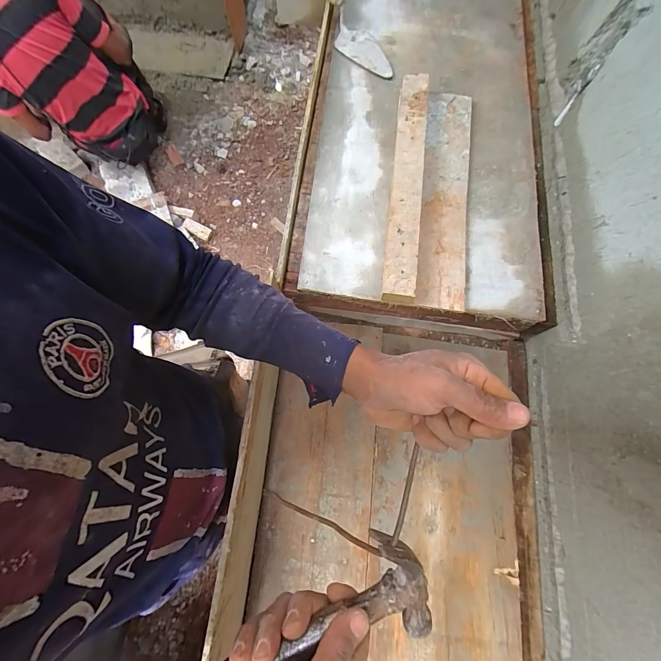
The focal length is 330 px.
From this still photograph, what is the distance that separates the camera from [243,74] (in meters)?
1.76

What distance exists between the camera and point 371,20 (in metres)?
0.72

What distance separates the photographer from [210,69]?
5.745ft

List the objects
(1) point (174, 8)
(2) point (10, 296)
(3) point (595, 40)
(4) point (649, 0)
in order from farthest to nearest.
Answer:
(1) point (174, 8), (3) point (595, 40), (4) point (649, 0), (2) point (10, 296)

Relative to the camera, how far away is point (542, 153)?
0.69m

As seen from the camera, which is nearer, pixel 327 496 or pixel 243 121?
pixel 327 496

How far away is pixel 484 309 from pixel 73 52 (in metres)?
1.50

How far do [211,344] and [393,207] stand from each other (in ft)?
1.28

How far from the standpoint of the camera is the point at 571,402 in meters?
0.52

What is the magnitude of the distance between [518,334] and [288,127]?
158.8 cm

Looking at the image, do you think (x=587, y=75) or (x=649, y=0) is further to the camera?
(x=587, y=75)

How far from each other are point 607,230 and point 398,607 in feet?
1.84

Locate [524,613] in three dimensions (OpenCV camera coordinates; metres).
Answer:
(0.311, 0.453, 0.534)

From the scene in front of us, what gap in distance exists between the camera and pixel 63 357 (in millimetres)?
193

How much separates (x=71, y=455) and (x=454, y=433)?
267 mm

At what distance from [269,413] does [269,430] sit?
31 mm

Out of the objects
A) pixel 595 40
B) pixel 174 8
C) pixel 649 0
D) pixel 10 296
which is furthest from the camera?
pixel 174 8

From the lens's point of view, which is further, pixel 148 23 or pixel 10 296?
pixel 148 23

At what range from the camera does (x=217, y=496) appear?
41.9 cm

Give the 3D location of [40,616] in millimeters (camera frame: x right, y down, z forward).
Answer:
(-172, 170, 198)

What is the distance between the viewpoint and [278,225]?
158.2 centimetres

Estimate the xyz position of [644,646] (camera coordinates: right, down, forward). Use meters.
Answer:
(0.354, 0.356, 0.376)

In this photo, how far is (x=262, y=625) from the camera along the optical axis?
0.25m
